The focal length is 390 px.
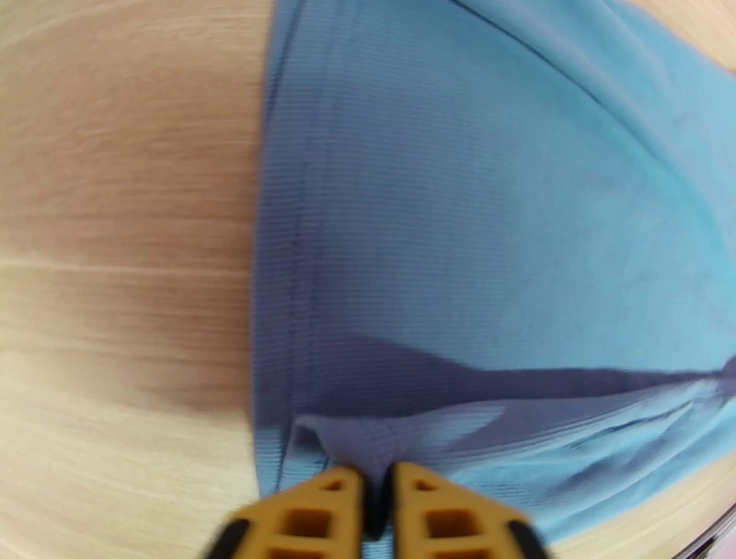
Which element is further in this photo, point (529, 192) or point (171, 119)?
point (529, 192)

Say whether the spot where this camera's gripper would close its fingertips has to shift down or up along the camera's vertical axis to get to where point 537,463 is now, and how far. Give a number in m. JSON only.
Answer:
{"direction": "down", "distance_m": 0.020}

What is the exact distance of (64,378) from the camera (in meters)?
0.10

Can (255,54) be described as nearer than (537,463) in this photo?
Yes

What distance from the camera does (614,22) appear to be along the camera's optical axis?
10.5 centimetres

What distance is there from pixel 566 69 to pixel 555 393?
4.60 inches

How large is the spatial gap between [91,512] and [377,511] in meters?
0.13

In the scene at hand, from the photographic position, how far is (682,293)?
13.5 cm

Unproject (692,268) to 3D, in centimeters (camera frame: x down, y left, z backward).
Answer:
(-0.9, -15.3, -13.5)

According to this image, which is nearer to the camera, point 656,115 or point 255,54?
point 255,54

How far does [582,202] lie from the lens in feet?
0.38

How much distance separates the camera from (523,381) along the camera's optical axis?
0.401ft

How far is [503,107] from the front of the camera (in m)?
0.11

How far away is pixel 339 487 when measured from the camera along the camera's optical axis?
78 mm

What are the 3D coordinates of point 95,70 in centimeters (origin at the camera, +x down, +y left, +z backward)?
(-6.9, 8.8, -8.0)

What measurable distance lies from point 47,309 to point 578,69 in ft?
0.66

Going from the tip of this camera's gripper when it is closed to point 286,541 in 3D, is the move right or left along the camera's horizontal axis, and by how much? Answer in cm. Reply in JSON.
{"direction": "left", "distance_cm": 1.8}

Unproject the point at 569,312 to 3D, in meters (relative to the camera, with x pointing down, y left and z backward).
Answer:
(0.009, -0.069, -0.122)

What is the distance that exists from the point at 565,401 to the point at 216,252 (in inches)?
5.03

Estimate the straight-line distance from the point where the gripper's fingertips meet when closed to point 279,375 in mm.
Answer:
41

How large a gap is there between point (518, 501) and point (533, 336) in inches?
2.81

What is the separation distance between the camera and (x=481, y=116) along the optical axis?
10.5 cm

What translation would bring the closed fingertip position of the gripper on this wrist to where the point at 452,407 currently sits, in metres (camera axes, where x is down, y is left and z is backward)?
(-0.010, -0.023, -0.027)

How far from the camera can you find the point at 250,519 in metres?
0.06

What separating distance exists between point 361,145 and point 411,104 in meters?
0.02
